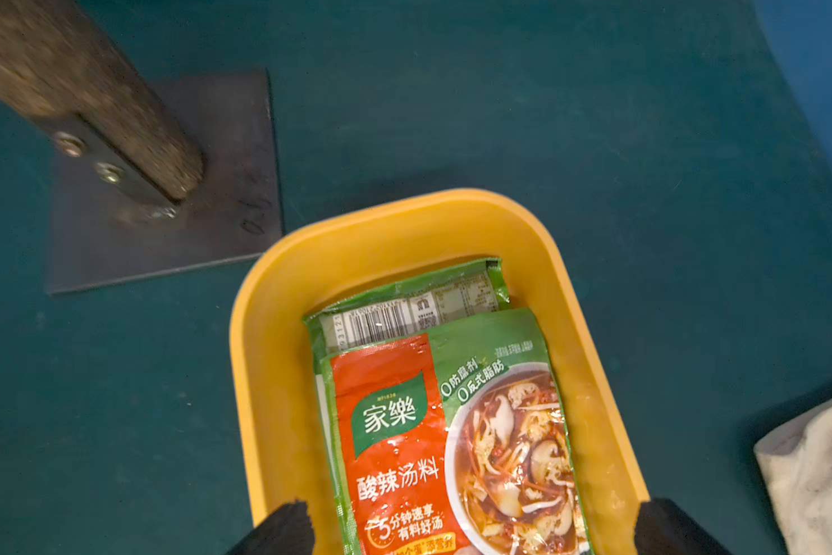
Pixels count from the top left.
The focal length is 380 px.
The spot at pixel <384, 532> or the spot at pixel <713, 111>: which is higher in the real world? It's the spot at pixel <384, 532>.
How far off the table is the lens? The camera is at 24.2 cm.
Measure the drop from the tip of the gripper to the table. The tips are 13.7 cm up.
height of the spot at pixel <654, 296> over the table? It's 0.0 cm up.
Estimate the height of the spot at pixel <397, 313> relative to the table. Its height is 3.3 cm.
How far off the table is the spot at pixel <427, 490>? It's 3.2 cm up.
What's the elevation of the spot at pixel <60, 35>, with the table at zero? Its height is 10.5 cm.
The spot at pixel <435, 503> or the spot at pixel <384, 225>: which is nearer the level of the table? It's the spot at pixel <435, 503>.
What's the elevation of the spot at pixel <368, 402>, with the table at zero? Its height is 3.7 cm.
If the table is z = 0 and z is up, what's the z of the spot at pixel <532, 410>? It's 3.7 cm up.
